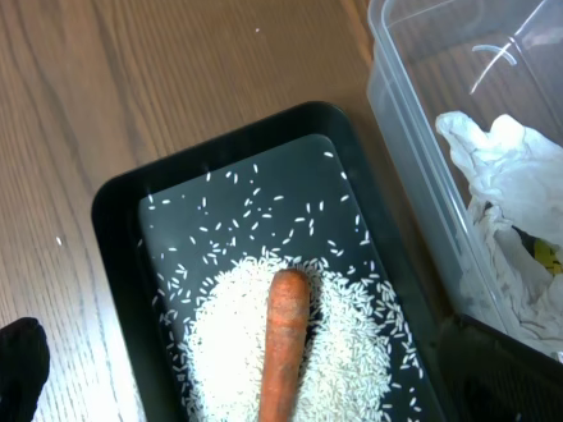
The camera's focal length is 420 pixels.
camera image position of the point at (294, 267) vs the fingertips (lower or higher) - Higher.
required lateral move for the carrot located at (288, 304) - Right.
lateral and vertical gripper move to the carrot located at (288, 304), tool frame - Right 1.3 inches, then down 4.3 inches.
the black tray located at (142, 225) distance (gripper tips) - 9.3 inches.
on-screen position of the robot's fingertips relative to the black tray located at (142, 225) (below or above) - Below.
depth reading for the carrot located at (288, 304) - 10.5 inches.
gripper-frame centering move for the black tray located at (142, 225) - Left 2.9 inches, then down 3.6 inches.
